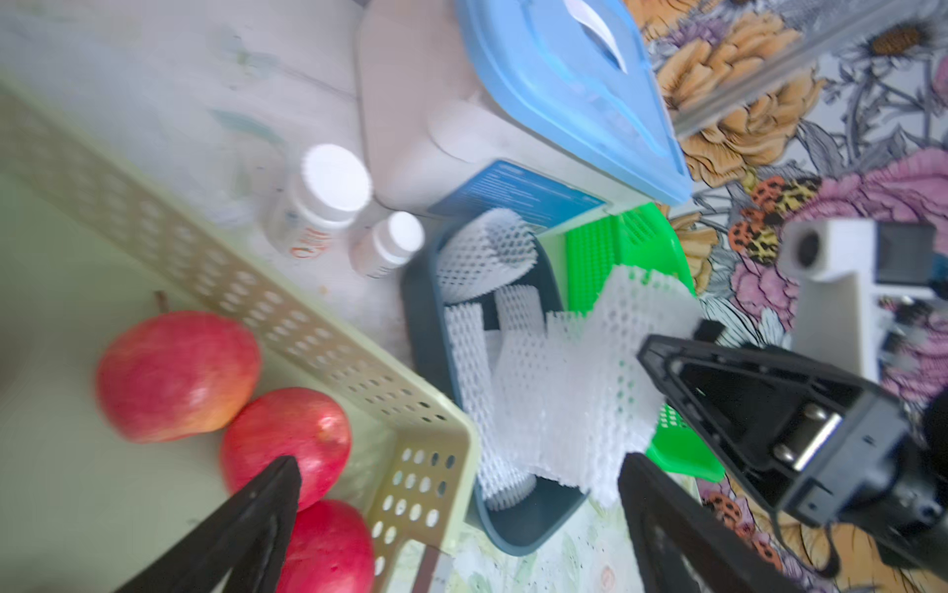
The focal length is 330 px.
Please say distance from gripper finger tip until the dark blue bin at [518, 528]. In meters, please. 0.206 m
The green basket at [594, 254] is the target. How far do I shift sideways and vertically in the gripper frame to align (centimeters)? 17.9 cm to the right, then 8.0 cm down
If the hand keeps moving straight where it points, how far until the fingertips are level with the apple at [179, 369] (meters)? 0.054 m
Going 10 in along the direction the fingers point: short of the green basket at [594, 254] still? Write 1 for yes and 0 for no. 1
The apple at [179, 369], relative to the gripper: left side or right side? left
